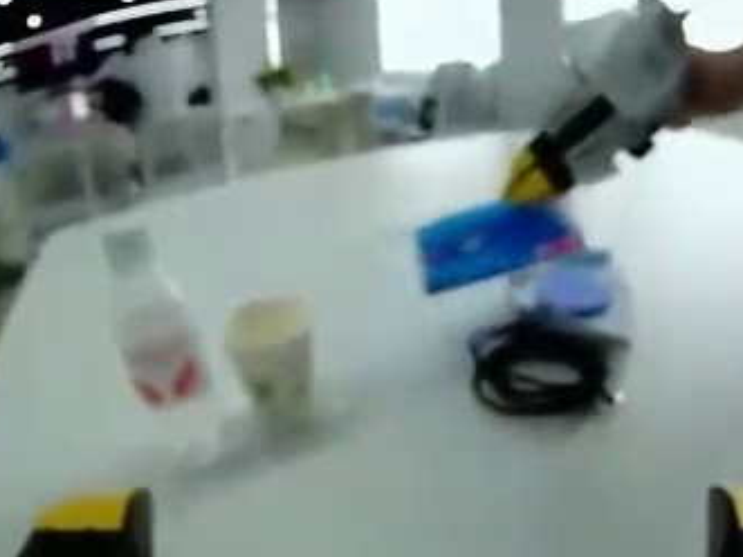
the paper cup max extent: 4 in
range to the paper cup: 13 in
